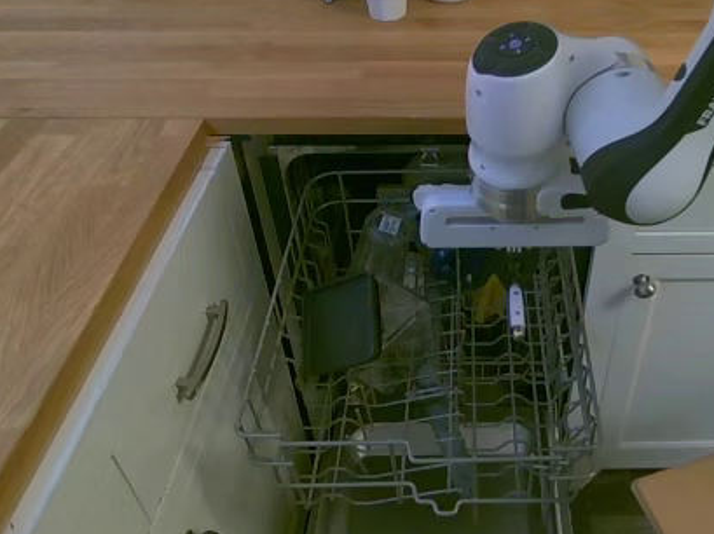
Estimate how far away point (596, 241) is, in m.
0.715
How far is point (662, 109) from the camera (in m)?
0.506
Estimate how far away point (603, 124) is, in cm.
54.8
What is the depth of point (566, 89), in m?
0.570
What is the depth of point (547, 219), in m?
0.695
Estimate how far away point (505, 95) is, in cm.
54.8
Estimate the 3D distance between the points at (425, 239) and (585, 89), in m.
0.245
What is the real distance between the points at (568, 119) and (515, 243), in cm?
17.7
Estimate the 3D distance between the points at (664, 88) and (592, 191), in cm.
11.1
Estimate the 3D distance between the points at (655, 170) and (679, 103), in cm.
5.3
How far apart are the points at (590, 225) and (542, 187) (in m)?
0.097
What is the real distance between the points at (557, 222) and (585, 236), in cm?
3.5
